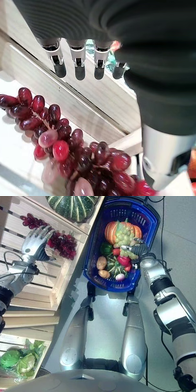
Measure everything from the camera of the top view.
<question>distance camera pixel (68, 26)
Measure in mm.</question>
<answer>Roughly 70 millimetres from the viewpoint.</answer>
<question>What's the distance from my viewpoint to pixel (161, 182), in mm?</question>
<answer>71 millimetres from the camera.</answer>
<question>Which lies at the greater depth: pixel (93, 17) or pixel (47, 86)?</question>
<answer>Pixel (47, 86) is farther.</answer>
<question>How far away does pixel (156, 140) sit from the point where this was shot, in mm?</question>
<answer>61 millimetres or so.</answer>
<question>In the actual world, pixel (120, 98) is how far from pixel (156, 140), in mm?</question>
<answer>About 174 millimetres.</answer>
